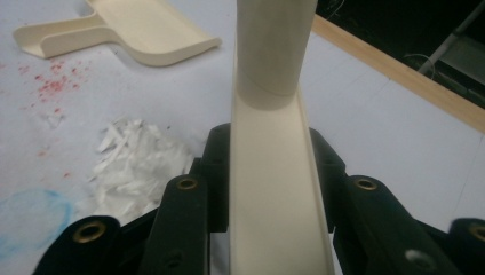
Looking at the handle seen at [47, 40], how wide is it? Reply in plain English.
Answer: 3.4 cm, roughly.
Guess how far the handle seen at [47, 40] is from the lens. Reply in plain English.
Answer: About 24.0 cm from the camera.
